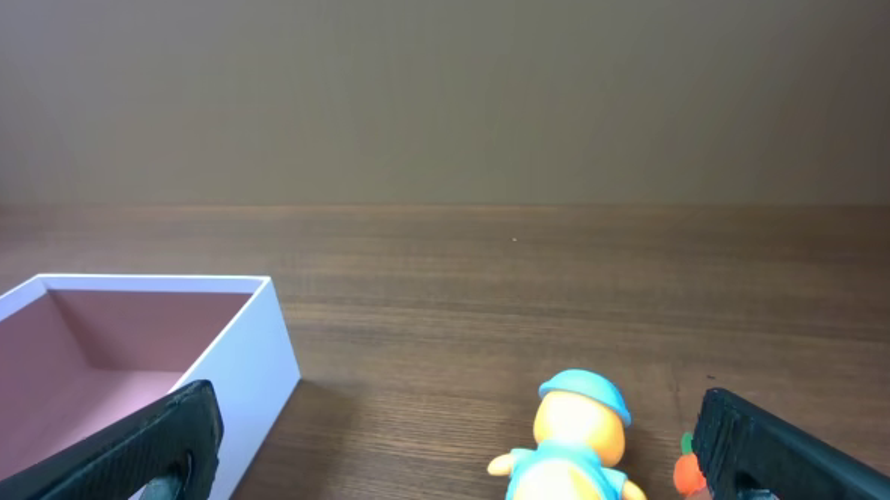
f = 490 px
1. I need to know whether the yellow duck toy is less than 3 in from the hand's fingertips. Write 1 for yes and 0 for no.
0
